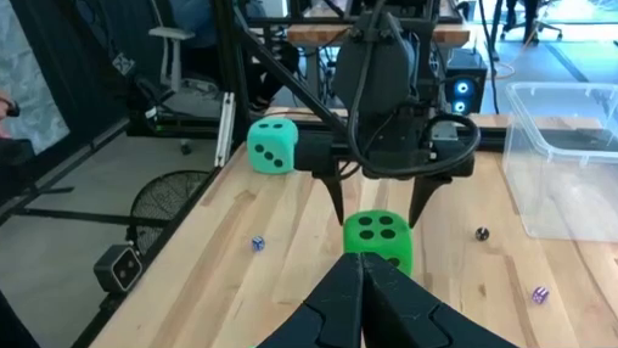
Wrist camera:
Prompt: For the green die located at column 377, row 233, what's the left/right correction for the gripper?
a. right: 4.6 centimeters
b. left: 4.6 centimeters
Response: a

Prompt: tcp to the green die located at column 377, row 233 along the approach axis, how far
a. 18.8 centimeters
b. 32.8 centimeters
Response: b

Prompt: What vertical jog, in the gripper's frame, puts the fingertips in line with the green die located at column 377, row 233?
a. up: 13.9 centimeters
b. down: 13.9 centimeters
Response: b

